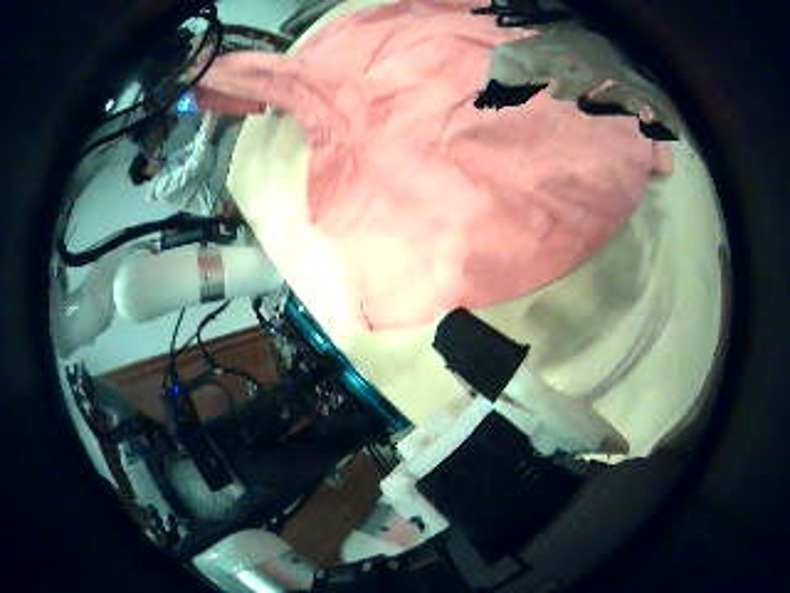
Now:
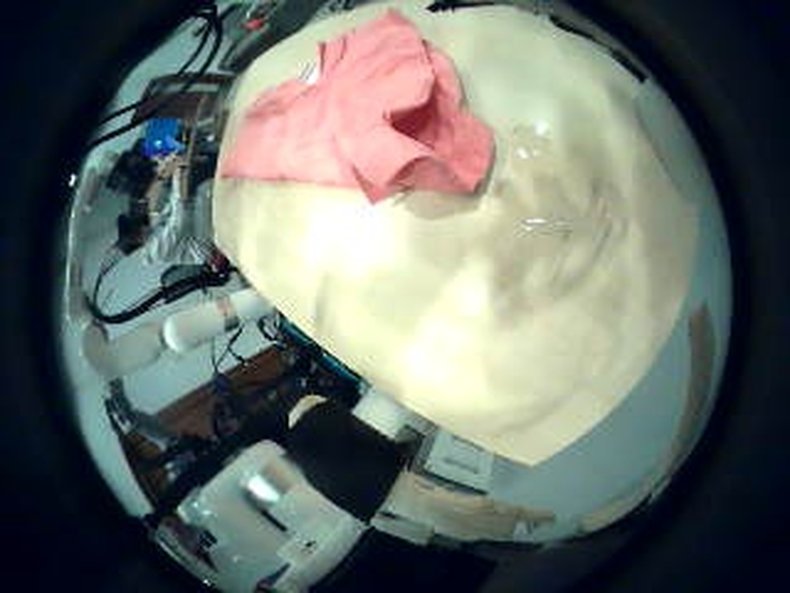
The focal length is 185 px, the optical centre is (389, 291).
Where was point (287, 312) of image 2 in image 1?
[307, 297]
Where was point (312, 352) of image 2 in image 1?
[327, 363]
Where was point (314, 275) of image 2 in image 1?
[398, 240]
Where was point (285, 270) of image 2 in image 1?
[326, 222]
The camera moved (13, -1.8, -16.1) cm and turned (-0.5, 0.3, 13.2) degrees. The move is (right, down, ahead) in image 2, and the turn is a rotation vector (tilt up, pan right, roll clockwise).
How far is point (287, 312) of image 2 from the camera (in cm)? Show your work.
Same point in image 1: (307, 297)
Lens distortion: too large to triangulate
Depth: about 40.2 cm
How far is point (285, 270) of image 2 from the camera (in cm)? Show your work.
Same point in image 1: (326, 222)
Lens distortion: too large to triangulate
Depth: about 36.0 cm
